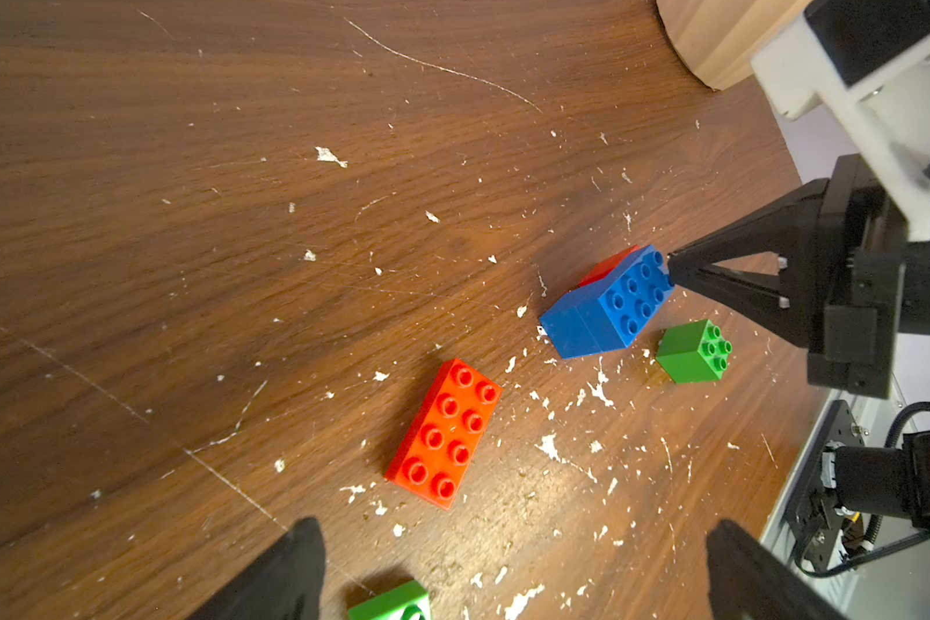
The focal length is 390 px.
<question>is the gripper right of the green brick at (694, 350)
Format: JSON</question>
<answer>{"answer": false}</answer>
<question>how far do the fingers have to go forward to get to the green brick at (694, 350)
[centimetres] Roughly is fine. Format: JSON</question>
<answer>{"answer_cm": 18}</answer>
